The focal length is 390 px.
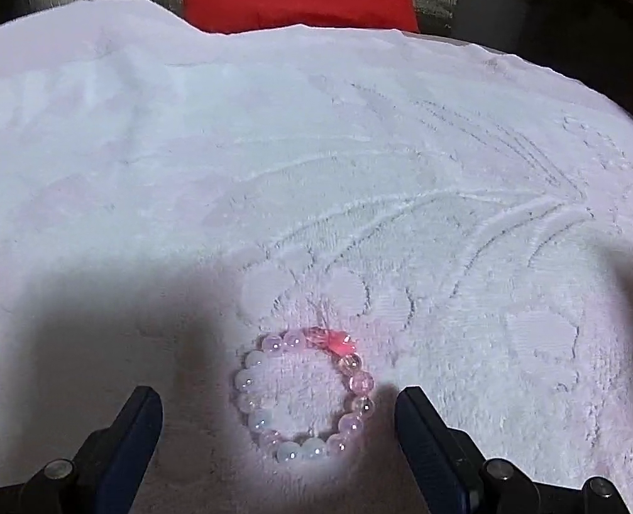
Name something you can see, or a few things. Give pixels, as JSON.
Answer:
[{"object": "pink bead bracelet", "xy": [305, 395]}]

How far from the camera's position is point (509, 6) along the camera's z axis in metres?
0.754

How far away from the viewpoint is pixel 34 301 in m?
0.137

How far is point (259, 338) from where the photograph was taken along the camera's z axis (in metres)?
0.133

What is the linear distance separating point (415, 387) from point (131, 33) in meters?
0.409

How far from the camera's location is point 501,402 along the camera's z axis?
12.1cm

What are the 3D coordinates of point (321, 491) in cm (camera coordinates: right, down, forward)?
(0.3, 7.0, 10.1)

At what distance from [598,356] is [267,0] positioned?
2.012ft

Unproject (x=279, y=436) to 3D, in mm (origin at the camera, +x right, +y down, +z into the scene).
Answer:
(-11, 56, 112)

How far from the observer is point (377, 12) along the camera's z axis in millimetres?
556

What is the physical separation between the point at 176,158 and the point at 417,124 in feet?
0.515

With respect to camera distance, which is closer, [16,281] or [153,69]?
[16,281]

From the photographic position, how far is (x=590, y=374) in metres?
0.128

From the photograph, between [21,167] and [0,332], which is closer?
[0,332]

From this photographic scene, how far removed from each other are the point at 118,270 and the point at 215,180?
0.069m

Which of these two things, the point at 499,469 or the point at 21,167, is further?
the point at 21,167

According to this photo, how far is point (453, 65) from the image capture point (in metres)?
0.358

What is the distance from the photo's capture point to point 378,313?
5.53 inches
